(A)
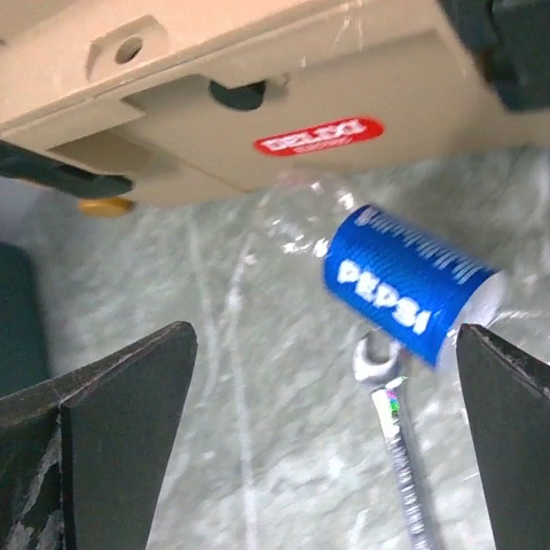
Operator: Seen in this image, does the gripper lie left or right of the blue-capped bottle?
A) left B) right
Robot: A)
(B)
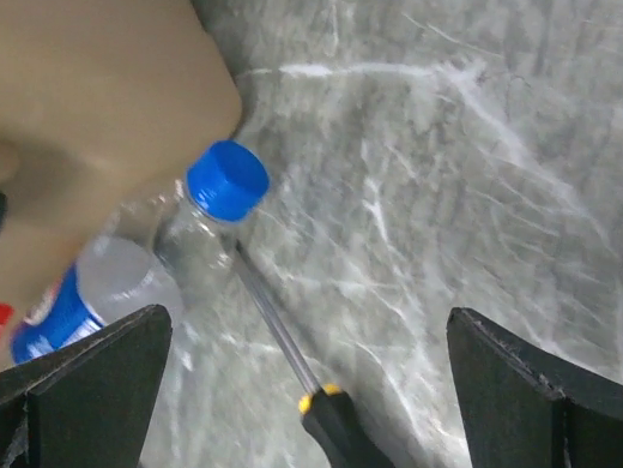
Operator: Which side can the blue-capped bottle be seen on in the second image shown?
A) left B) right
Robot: A)
